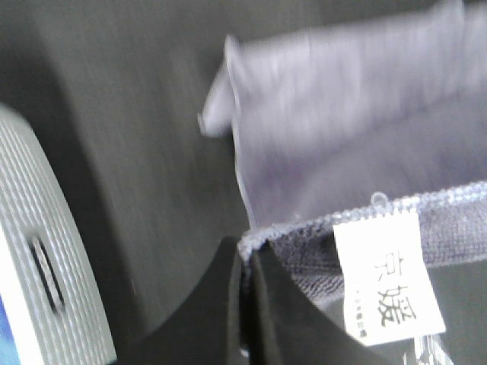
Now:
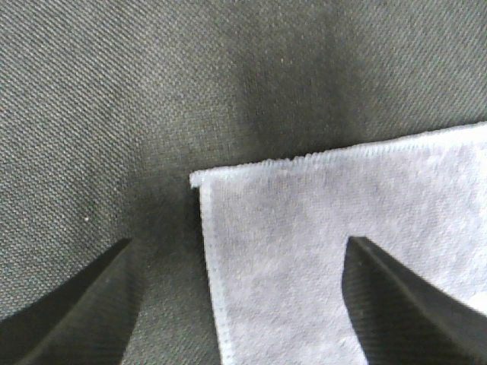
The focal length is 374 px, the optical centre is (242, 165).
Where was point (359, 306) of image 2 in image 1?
on the gripper
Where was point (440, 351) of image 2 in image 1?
on the gripper
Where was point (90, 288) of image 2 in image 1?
on the gripper
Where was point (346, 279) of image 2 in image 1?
on the gripper
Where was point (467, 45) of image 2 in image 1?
out of view
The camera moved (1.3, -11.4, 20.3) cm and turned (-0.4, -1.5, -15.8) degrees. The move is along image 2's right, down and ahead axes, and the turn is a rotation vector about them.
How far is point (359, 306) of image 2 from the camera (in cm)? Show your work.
Match in image 1: it moves with the camera, so can't triangulate
Depth by eye ≈ 10.8 cm
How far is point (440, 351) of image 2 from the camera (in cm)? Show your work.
Match in image 1: it moves with the camera, so can't triangulate
Depth by eye ≈ 6.8 cm
